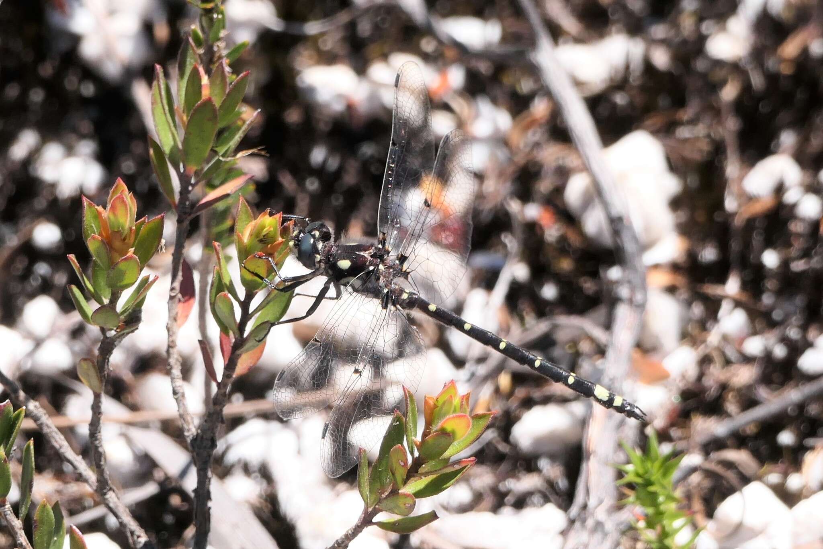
Determine the physical width of the dragonfly.
Answer:
The span of the dragonfly from edge to edge is 0.086 meters.
If I'm looking through this camera, how far away is the pebble at x=550, y=428?
Answer:
In this image, the depth of the pebble at x=550, y=428 is roughly 0.233 meters.
To pick up the pebble at x=550, y=428, how wide is it across?
Answer:
To fit around the pebble at x=550, y=428, the fingers should spread 0.011 meters.
Depth to the dragonfly, please.
Answer:
The camera sees the dragonfly at a depth of 0.228 meters.
Quick check: width of the white rock at x=602, y=61?
Answer:
To grasp the white rock at x=602, y=61, the gripper must open about 0.013 meters.
